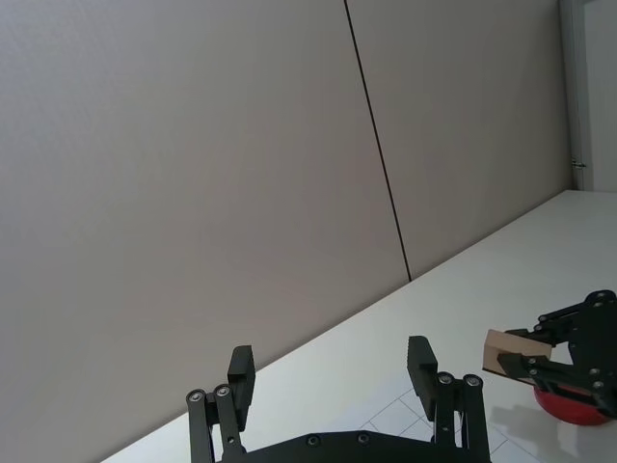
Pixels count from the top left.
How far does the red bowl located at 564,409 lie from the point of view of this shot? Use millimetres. 314 mm
